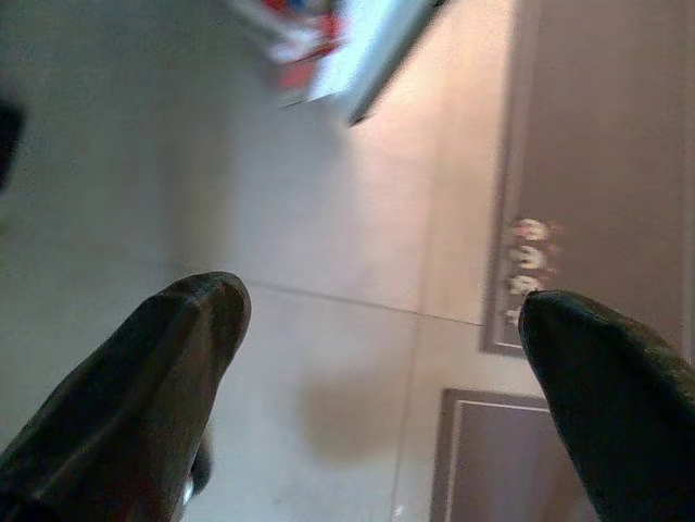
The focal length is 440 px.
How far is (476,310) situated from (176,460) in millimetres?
667

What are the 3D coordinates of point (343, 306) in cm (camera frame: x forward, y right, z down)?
(64.0, -0.6, 7.2)

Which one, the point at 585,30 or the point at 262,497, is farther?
the point at 585,30

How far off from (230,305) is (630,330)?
0.243 ft

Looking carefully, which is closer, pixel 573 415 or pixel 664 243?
pixel 573 415

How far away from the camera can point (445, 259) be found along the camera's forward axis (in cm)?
69.3

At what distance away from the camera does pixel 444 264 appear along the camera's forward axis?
27.23 inches

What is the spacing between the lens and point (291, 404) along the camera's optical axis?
612 mm

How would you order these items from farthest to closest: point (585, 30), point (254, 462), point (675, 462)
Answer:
point (585, 30) → point (254, 462) → point (675, 462)

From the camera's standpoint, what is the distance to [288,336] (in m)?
0.62

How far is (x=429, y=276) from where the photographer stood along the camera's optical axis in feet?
2.24

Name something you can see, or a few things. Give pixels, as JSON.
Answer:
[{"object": "brown mat", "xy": [608, 163]}]

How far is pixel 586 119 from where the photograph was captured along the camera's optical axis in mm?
817

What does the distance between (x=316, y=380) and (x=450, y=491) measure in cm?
27.0

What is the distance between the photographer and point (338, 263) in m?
0.65

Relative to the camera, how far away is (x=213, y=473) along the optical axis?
1.891 feet

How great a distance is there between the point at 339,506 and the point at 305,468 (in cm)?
7.5

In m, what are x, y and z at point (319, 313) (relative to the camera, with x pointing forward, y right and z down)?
(0.631, -0.041, 0.082)
